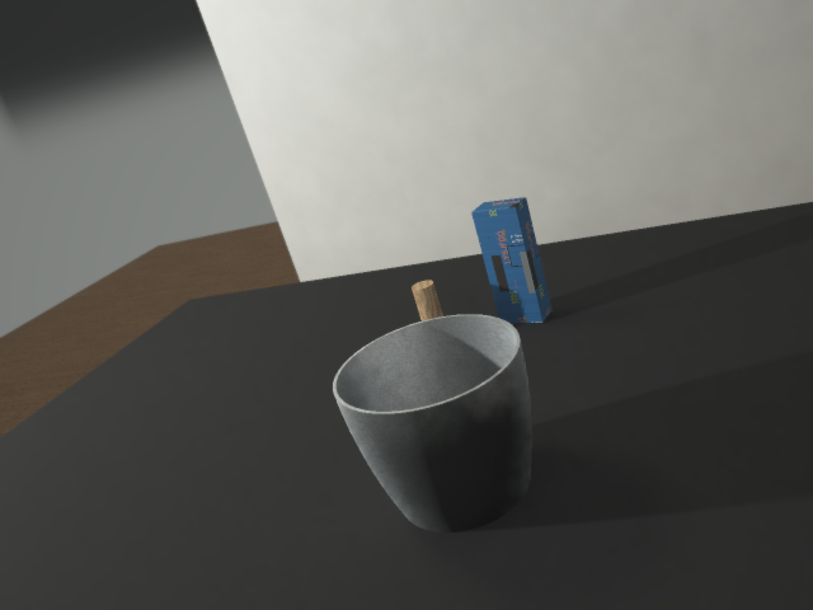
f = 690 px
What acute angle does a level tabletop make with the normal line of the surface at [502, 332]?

2°

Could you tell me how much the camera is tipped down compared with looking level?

21°

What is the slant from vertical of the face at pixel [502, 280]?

0°

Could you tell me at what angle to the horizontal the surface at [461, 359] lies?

84°

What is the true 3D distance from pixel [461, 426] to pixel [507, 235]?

0.23 m

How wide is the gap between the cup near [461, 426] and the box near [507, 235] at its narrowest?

0.14 m

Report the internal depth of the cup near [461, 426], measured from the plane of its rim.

0.07 m

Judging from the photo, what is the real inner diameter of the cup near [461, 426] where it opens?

0.09 m

